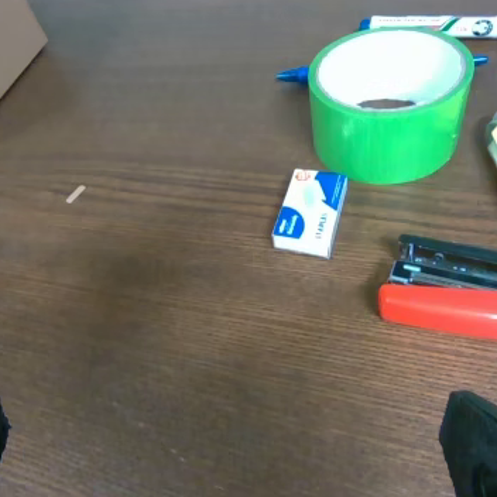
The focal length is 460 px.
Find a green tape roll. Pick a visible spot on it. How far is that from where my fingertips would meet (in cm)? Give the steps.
Where the fingertips would meet: at (223, 409), depth ≈ 9.5 cm
Green tape roll: at (387, 146), depth ≈ 25.2 cm
Forward = object depth - fingertip depth = 25.2 - 9.5 = 15.7 cm
Right of the fingertips ≈ 9.0 cm
Down from the fingertips ≈ -8.7 cm
Straight-line distance = √(forward² + right² + down²) = √(15.7² + 9.0² + (-8.7)²) = 20.1 cm
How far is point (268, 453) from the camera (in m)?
0.196
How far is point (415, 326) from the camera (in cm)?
21.6
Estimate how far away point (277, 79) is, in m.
0.362
